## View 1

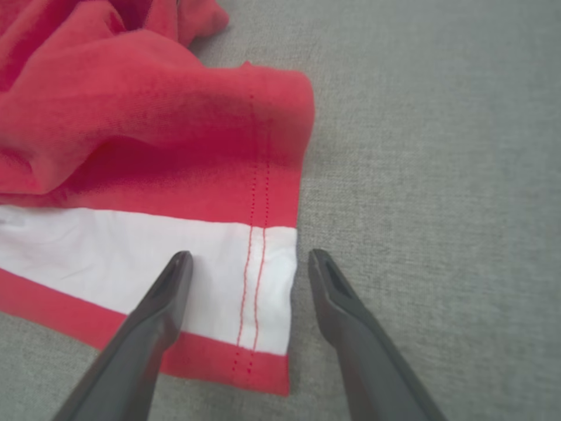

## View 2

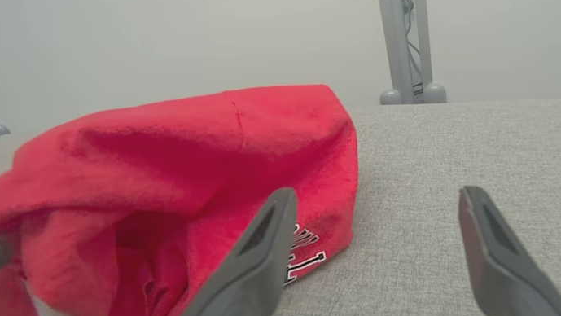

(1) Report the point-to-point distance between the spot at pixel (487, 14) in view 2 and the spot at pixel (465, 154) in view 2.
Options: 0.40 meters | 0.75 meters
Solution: 0.40 meters
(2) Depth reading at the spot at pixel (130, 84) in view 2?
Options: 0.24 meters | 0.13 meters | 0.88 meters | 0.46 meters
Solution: 0.88 meters
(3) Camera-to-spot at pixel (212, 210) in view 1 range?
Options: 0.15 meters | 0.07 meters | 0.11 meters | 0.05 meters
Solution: 0.11 meters
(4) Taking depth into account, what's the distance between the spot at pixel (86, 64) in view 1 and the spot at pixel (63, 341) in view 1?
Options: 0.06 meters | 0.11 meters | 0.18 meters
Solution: 0.11 meters
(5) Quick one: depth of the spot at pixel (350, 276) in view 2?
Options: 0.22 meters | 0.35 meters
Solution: 0.22 meters
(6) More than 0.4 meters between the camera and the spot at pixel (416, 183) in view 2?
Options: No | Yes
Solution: No
